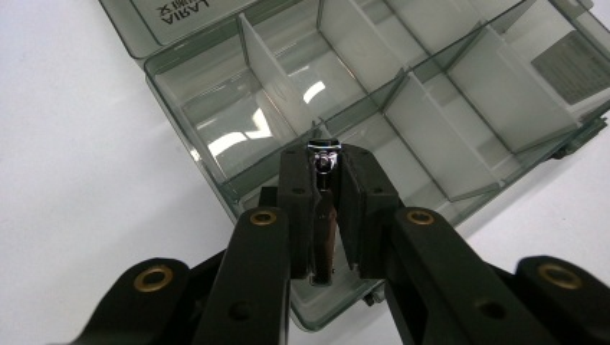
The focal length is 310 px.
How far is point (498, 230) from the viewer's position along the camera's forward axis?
0.165m

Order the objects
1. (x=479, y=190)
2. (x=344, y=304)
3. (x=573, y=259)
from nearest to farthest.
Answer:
(x=344, y=304) < (x=479, y=190) < (x=573, y=259)

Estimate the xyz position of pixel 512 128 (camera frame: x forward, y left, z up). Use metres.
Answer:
(0.167, -0.112, 0.024)

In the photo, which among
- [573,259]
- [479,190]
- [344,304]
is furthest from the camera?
[573,259]

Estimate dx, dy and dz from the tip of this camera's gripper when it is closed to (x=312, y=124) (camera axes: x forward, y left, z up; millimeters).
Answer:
(19, 7, 22)

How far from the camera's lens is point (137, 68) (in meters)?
0.176

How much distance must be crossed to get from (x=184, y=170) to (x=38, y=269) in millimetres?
82

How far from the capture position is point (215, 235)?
156mm

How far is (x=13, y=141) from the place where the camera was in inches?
6.38

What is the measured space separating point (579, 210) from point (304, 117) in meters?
0.161

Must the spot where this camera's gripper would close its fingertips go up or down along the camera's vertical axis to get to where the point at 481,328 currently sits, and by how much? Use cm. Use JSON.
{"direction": "down", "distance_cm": 1.9}

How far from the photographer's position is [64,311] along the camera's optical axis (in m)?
0.144

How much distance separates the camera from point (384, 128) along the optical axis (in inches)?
6.87

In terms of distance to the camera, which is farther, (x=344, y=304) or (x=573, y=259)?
(x=573, y=259)

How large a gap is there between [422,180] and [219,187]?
0.108m

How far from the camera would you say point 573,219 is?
0.170 metres

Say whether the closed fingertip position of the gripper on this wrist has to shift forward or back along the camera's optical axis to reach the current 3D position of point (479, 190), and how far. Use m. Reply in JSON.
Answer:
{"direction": "forward", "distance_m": 0.029}

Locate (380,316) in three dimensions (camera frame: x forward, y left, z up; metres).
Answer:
(0.151, -0.037, -0.070)

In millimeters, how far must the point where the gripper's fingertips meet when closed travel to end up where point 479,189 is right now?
75

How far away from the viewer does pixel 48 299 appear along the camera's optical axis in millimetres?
145

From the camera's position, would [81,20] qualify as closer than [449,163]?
No

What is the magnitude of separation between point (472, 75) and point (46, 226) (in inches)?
9.21

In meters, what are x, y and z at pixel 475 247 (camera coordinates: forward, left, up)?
(0.163, -0.089, -0.039)

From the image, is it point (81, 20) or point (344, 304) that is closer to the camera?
point (344, 304)

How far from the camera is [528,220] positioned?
0.168 meters

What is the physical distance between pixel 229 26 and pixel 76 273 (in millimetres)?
138
